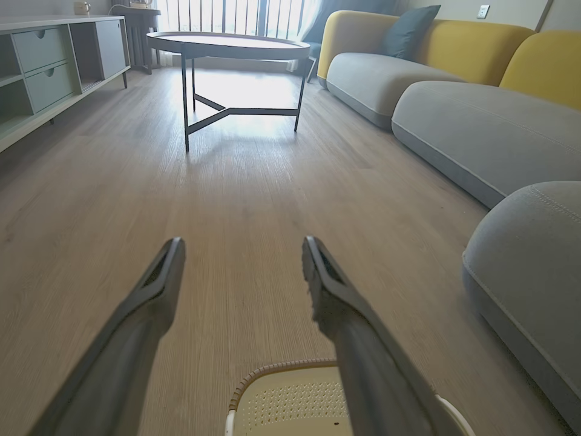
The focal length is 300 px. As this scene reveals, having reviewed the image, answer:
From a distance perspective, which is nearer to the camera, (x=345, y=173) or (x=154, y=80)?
(x=345, y=173)

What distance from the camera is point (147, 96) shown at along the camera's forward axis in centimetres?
195.9

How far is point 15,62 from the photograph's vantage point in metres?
0.90

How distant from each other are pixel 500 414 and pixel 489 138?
915 mm

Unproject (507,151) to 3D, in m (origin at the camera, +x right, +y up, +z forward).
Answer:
(0.733, 0.229, 1.076)

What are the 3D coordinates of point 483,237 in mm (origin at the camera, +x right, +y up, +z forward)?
(418, -42, 697)

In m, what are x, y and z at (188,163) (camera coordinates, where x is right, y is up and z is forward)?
(-0.445, 0.237, 1.236)

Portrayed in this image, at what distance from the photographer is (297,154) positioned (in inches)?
56.92

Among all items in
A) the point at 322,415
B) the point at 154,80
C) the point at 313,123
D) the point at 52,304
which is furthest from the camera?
the point at 154,80

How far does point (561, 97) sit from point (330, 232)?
1310 millimetres

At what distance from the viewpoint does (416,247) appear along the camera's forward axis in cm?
97.1

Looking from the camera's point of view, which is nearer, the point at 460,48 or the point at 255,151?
the point at 255,151

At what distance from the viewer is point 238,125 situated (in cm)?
167.8

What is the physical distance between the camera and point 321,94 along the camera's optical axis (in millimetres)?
2473

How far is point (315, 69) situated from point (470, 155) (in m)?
2.14

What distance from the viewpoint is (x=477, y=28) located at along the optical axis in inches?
72.20

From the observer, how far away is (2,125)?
0.94m

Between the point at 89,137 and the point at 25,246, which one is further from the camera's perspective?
the point at 89,137

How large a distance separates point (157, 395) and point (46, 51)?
4.553 feet

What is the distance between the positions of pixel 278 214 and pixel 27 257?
0.75 meters

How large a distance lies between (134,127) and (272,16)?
240.1 centimetres

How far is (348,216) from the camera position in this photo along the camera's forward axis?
1071 millimetres

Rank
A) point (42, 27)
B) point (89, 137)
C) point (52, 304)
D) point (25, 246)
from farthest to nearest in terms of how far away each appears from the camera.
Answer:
point (89, 137) > point (42, 27) > point (25, 246) > point (52, 304)
